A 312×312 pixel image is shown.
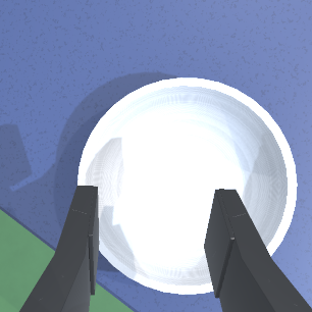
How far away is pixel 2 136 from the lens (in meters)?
0.172

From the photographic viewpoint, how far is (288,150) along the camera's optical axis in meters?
0.139

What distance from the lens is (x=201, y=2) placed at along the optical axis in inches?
6.67

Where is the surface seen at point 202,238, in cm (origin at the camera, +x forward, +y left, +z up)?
(15.5, -1.9, -3.4)

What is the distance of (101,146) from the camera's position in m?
0.149

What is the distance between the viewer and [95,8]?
17.3 cm

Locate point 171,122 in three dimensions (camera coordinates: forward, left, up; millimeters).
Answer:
(159, -6, 14)

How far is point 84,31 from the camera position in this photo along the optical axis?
0.173 m

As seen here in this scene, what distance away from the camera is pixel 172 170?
160mm

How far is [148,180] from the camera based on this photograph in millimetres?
160

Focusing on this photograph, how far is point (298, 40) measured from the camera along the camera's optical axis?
0.540 feet
